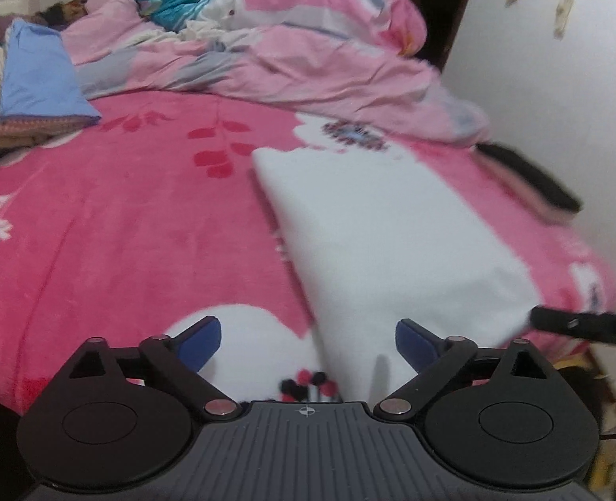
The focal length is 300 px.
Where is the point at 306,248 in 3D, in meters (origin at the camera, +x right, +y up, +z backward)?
(-0.001, 0.001, -0.212)

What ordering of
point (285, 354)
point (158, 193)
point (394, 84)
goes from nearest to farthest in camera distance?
point (285, 354) < point (158, 193) < point (394, 84)

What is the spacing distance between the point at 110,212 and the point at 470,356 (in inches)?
11.19

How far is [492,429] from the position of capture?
4.7 centimetres

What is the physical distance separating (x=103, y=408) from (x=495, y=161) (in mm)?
792

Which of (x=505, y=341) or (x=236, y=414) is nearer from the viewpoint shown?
(x=236, y=414)

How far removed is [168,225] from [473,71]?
215.6 centimetres

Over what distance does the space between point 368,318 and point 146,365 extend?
129mm

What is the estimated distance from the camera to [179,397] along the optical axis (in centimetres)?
6.6

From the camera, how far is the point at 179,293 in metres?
0.189

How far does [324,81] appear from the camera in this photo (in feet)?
1.952

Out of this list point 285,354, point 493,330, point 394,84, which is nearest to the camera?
point 285,354

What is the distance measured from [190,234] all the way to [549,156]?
172.0 centimetres

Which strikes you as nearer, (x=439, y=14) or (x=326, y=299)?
(x=326, y=299)

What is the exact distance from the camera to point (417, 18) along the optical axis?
796 millimetres

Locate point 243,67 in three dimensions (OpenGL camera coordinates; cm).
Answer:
(-13.7, 39.2, -53.6)

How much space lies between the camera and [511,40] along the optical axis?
114.2 centimetres

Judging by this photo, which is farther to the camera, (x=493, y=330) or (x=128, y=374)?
(x=493, y=330)

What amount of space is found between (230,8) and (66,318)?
95.8 centimetres

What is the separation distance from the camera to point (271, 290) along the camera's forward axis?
21.1 centimetres

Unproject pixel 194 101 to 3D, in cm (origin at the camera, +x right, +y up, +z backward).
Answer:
(-22.0, 28.9, -49.4)

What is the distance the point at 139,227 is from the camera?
22.2 centimetres

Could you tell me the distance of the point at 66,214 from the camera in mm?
206
